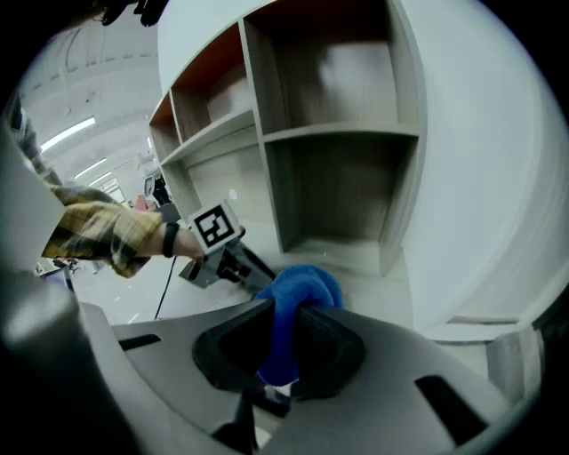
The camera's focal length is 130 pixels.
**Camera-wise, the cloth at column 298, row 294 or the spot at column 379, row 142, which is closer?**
The cloth at column 298, row 294.

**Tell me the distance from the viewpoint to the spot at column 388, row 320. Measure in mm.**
Around 174 mm.

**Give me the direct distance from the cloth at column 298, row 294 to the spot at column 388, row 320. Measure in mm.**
Around 221 mm.

